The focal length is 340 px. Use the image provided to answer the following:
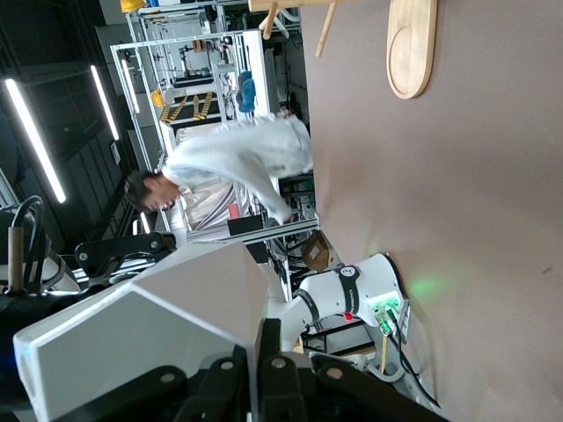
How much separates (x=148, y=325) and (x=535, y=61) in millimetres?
497

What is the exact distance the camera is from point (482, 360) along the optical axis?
615 mm

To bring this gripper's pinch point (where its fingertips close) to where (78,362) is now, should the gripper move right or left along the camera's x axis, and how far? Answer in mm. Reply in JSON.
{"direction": "left", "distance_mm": 76}

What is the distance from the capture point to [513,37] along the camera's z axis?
425 mm

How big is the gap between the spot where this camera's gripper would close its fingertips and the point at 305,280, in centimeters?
75.5

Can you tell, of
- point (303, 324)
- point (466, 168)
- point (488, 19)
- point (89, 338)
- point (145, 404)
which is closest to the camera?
point (145, 404)

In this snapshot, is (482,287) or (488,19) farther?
(482,287)

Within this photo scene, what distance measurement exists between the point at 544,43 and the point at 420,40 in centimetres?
22.6

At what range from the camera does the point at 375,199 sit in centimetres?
93.4

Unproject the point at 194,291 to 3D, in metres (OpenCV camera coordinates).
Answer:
(-0.041, 0.037, 0.158)

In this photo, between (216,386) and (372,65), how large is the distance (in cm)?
83.1

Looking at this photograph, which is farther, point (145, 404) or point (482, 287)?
point (482, 287)

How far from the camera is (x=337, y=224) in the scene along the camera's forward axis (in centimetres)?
132.6

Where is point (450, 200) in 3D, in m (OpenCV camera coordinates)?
(0.302, -0.022, 0.612)

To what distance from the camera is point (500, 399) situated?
58.8 centimetres

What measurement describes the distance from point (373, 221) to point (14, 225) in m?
0.867

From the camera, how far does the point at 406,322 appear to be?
0.873 m

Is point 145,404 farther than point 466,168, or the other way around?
point 466,168

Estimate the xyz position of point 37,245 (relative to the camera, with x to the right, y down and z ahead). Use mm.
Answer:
(-183, 25, 250)

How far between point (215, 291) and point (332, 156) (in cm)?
109.6

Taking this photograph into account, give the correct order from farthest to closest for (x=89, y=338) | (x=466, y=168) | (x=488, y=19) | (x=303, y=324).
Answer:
(x=303, y=324), (x=466, y=168), (x=488, y=19), (x=89, y=338)

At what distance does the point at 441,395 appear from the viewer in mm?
792

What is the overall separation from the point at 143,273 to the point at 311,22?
3.914ft

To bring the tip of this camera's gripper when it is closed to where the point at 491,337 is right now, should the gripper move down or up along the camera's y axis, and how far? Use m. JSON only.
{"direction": "down", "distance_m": 0.154}

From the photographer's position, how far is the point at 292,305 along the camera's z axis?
83.6 cm

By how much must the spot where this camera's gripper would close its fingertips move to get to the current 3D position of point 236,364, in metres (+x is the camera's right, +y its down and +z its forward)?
(-0.006, -0.007, -0.047)

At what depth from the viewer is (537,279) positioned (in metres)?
0.461
